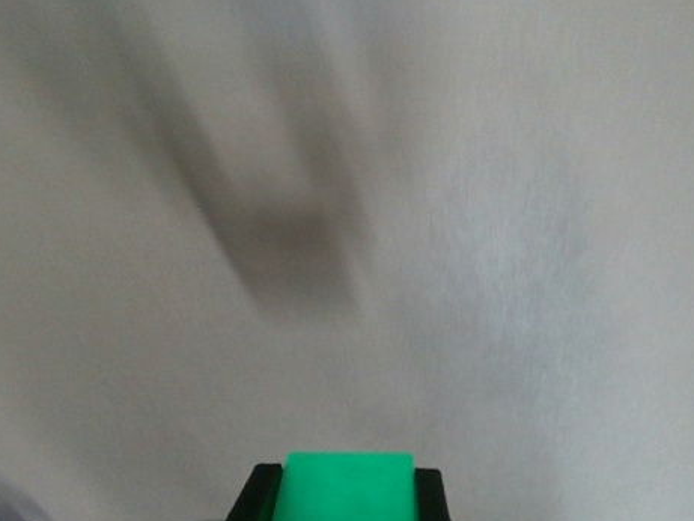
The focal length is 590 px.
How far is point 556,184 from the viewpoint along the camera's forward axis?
0.19 metres

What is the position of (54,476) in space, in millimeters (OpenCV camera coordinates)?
(-123, 91, 245)

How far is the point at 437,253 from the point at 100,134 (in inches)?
4.45

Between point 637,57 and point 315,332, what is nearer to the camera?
point 637,57

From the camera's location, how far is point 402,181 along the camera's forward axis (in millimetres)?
188

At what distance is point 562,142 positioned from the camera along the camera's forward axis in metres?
0.18

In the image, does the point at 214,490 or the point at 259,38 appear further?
the point at 214,490

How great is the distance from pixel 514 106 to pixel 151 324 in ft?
0.47

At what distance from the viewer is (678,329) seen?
0.693 feet

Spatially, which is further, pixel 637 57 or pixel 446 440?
pixel 446 440

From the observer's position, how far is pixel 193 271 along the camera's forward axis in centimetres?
20.4

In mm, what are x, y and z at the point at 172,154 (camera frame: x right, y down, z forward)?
(-54, -33, 188)

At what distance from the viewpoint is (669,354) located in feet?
0.71

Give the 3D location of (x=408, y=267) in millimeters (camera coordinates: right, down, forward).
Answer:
(22, 3, 202)

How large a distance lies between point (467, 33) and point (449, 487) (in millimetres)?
184

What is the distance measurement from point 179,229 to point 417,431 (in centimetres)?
12.3

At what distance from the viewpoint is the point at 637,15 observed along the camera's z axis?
16.5 centimetres

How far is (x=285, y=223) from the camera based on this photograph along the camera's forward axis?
19.7cm

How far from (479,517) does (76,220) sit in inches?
8.19

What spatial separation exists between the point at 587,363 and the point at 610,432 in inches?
1.54

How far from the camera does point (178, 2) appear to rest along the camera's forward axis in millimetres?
170
